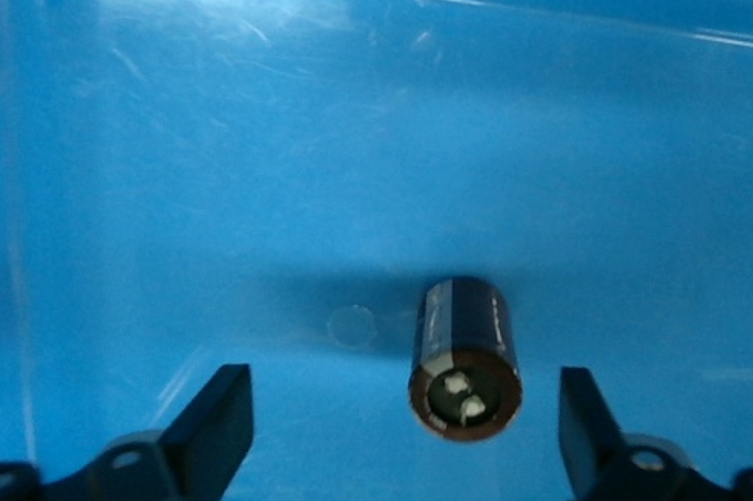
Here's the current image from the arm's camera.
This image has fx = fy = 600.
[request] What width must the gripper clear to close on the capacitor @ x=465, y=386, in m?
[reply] The true width of the capacitor @ x=465, y=386 is 0.027 meters.
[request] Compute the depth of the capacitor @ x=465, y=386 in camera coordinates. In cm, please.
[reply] The capacitor @ x=465, y=386 is at a depth of 15.5 centimeters.
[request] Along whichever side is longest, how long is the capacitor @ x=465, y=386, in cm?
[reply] Measured end to end, the capacitor @ x=465, y=386 is approximately 4.8 centimeters.
